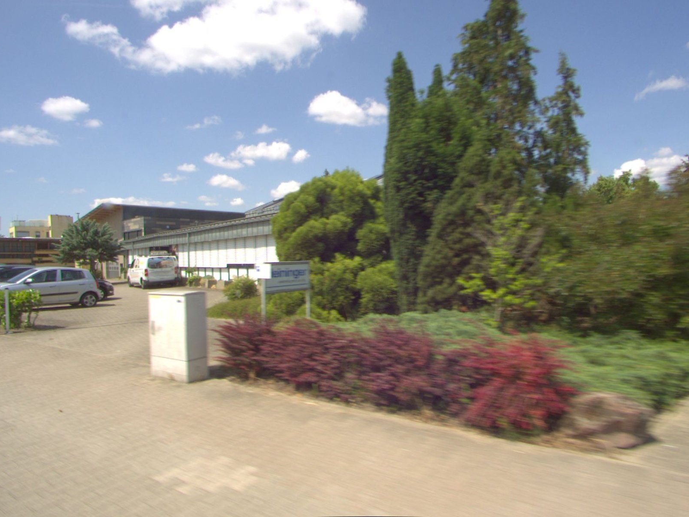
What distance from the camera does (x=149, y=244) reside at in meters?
33.5

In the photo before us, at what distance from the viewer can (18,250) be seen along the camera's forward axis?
61221 mm

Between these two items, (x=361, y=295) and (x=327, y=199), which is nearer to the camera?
(x=327, y=199)

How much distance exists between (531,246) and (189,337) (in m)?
5.25

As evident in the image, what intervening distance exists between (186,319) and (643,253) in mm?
6031

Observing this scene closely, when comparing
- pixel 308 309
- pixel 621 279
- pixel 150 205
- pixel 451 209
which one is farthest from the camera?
pixel 150 205

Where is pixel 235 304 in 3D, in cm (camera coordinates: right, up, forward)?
(-313, -129, 1242)

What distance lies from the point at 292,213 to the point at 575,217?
5940 mm

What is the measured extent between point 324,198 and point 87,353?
563 centimetres

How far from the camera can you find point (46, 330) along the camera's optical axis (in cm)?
1035

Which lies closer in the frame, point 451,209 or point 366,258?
point 451,209

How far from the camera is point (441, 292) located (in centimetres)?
693

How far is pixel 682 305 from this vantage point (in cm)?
533

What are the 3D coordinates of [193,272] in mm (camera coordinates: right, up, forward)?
(-9066, -827, 26042)

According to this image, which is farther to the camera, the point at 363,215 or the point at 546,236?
the point at 363,215

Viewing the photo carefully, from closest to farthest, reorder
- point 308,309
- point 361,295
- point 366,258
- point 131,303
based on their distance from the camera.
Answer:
1. point 308,309
2. point 366,258
3. point 361,295
4. point 131,303

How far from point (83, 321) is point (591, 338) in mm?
12427

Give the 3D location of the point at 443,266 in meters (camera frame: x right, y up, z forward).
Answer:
(1.64, -0.12, 6.89)

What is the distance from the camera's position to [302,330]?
5.23 metres

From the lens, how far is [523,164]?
357 inches

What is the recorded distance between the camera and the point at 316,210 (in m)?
10.1

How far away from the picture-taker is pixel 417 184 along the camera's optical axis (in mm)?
7907

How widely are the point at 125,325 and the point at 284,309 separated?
4.36m
